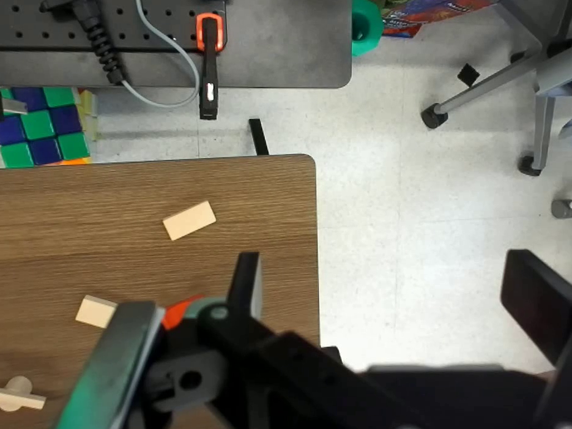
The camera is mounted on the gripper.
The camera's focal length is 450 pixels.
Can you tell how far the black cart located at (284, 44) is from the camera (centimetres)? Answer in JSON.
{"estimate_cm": 55.6}
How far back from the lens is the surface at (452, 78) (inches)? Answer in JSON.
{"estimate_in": 55.2}
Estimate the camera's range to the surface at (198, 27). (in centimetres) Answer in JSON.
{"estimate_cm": 52.4}
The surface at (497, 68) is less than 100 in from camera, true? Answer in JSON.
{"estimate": true}
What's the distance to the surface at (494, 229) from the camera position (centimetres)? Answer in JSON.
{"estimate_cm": 153.8}
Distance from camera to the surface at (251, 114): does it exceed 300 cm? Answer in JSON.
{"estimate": false}
